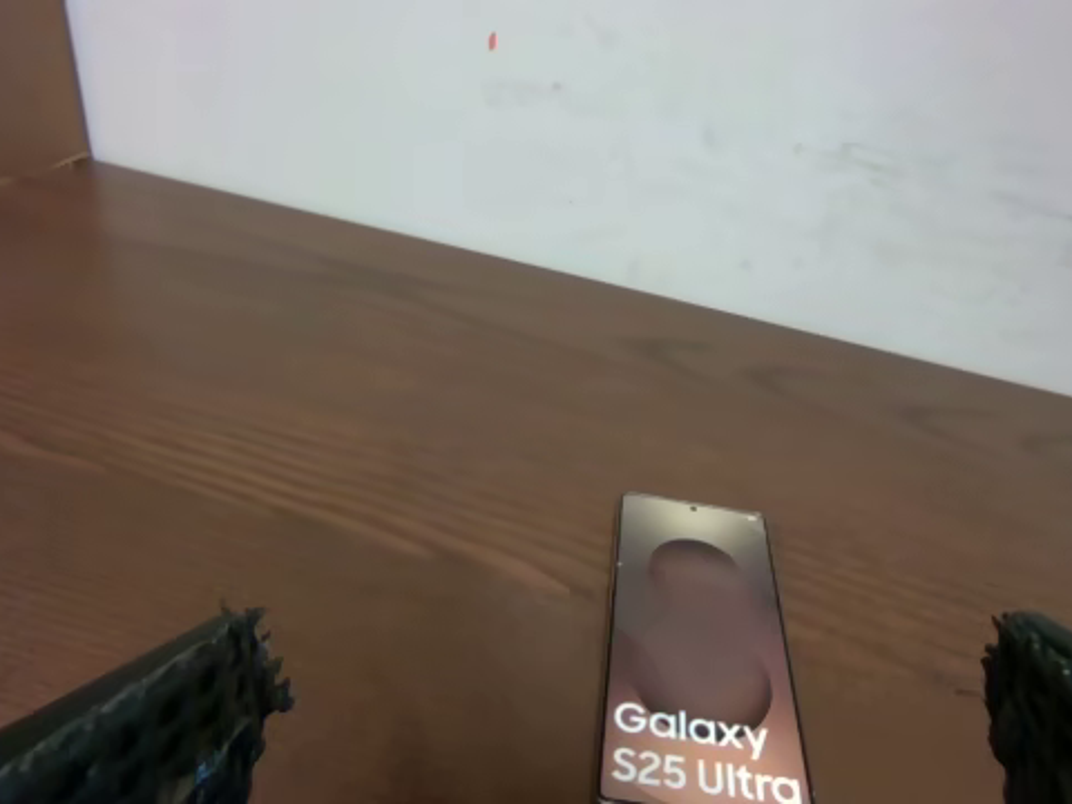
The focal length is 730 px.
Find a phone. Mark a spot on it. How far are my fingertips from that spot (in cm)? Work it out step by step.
Where the fingertips would meet: at (603, 660), depth ≈ 9.5 cm
Phone: at (702, 735), depth ≈ 26.1 cm
Forward = object depth - fingertip depth = 26.1 - 9.5 = 16.6 cm
Right of the fingertips ≈ 3.4 cm
Down from the fingertips ≈ 8.6 cm
Straight-line distance = √(forward² + right² + down²) = √(16.6² + 3.4² + 8.6²) = 19.0 cm
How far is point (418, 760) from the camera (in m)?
0.24
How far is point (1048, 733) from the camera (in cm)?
7.8
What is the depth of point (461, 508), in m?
0.35
